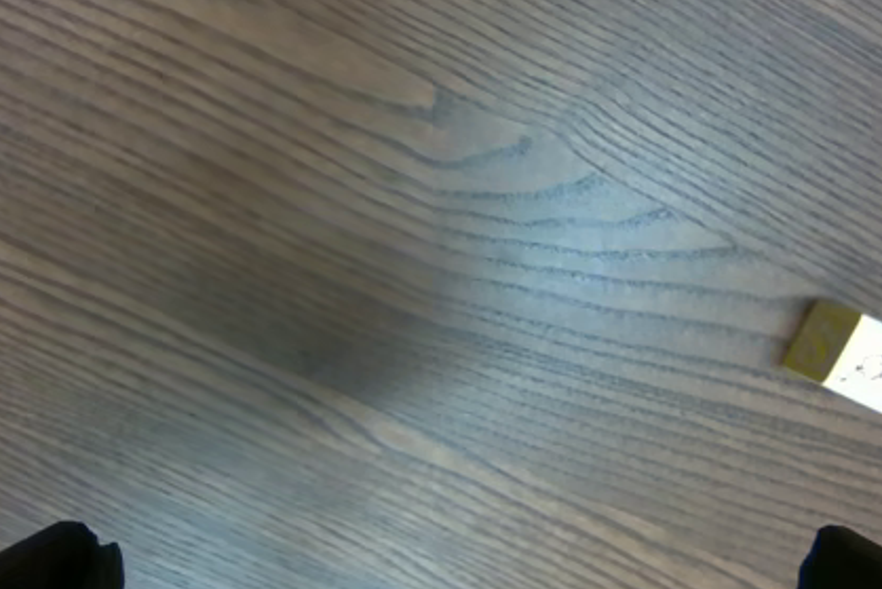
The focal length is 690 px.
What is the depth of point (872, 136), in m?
0.268
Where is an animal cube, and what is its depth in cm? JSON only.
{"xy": [851, 353], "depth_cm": 25.1}
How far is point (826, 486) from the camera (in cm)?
29.5
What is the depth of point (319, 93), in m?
0.253
